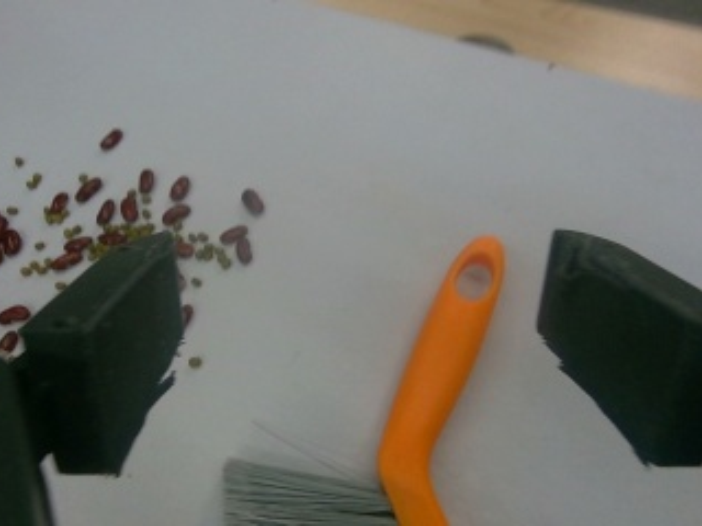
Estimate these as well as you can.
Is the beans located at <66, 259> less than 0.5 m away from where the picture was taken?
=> Yes
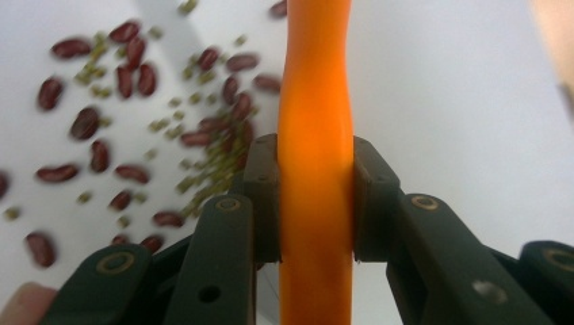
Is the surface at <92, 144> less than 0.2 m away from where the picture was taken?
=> Yes
